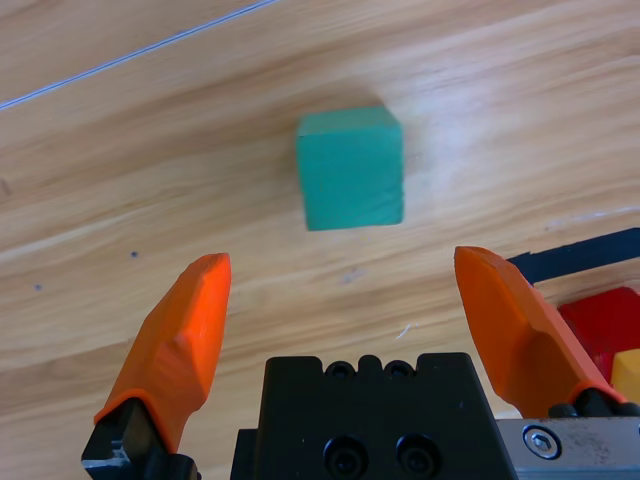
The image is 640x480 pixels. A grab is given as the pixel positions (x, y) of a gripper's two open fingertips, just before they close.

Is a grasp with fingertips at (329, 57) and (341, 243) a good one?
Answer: Yes

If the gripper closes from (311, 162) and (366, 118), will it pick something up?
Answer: No

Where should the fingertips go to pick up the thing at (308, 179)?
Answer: [[279, 166], [417, 152]]

